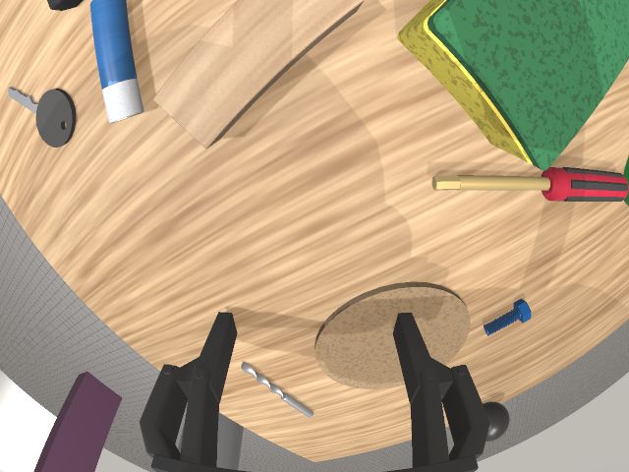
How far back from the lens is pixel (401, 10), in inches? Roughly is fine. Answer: 3 inches
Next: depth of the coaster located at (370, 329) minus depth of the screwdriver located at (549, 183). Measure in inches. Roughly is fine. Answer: 2 inches
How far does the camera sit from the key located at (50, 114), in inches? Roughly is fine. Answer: 3 inches
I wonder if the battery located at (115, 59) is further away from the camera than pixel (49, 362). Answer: Nope
